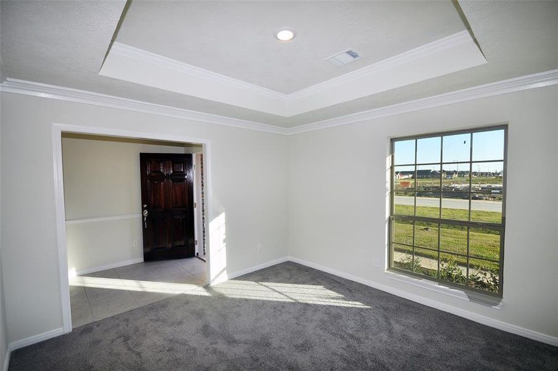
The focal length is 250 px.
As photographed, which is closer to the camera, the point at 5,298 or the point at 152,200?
the point at 5,298

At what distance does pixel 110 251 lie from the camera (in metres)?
4.67

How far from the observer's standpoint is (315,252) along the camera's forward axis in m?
4.51

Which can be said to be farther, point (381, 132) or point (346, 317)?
point (381, 132)

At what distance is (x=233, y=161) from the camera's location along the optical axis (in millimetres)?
4102

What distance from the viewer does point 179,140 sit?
3.51 meters

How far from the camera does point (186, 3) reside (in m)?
1.76

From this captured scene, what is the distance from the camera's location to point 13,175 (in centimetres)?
243

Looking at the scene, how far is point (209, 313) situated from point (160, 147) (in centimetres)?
362

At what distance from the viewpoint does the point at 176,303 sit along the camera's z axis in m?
3.32

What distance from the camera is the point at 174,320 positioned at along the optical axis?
9.59 feet

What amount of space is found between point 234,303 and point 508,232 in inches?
126

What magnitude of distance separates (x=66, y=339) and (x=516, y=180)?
485 centimetres

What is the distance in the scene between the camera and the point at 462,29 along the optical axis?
7.03 feet

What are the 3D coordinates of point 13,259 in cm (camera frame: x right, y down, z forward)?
(-256, 71, 246)

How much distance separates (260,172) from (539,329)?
3858 millimetres

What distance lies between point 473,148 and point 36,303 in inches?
194

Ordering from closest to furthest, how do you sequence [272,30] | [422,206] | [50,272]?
[272,30] < [50,272] < [422,206]

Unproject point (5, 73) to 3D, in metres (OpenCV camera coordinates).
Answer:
(-2.38, -0.97, 2.22)

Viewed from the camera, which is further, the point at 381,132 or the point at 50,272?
the point at 381,132

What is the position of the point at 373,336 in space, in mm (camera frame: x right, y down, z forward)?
(963, 1538, 2604)

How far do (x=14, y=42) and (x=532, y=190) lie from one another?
4469mm

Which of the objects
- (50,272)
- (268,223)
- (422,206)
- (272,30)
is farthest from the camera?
(268,223)
